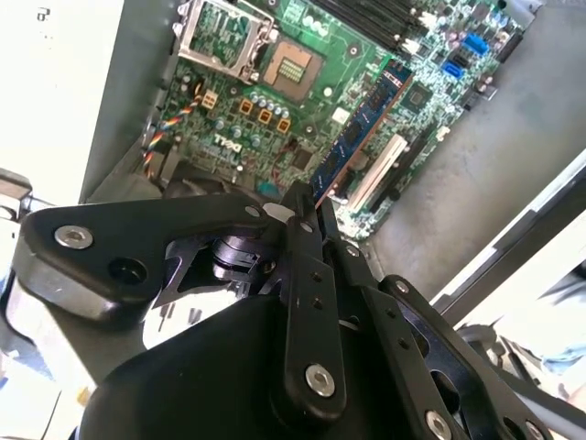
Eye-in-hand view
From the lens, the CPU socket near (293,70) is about 30.4 centimetres away.
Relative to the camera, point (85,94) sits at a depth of 17.2 centimetres.
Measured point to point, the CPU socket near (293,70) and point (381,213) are 17.4 centimetres apart.
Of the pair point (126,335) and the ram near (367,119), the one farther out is the ram near (367,119).
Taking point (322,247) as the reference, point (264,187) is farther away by 24.3 centimetres.
